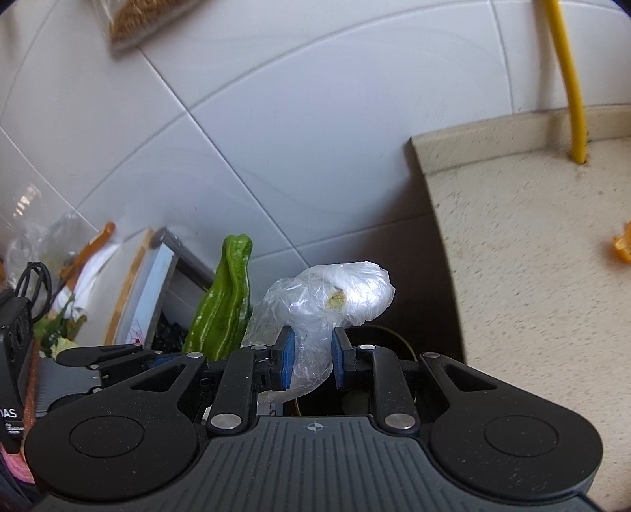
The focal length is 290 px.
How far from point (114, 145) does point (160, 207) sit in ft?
0.395

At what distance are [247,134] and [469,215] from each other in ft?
0.782

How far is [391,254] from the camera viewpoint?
1.382 ft

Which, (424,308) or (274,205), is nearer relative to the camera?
(274,205)

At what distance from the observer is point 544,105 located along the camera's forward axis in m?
0.205

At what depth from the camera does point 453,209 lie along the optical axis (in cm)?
24.7

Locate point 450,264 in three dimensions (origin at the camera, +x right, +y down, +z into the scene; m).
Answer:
(0.108, -0.006, 0.220)

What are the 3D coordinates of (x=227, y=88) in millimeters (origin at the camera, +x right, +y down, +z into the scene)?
(-89, -182, 243)

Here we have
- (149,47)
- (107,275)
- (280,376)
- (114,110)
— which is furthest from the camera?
(107,275)

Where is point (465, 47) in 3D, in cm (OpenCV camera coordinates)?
(13.5, -20.3, 18.3)

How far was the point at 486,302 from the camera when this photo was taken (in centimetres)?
18.9

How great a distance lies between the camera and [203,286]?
476mm

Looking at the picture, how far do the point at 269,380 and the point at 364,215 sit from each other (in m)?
0.303

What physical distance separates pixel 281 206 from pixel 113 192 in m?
0.271

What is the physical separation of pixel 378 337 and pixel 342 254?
0.193 m

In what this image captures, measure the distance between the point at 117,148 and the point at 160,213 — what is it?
12.5cm

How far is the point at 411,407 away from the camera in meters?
0.062

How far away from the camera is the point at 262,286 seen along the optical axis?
520 millimetres

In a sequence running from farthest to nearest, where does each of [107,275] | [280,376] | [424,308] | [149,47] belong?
[424,308], [107,275], [149,47], [280,376]

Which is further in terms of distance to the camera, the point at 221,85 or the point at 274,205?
the point at 274,205

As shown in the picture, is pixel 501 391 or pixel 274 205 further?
pixel 274 205

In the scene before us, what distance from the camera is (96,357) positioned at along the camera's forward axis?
0.590ft

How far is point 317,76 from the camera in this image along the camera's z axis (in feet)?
0.757
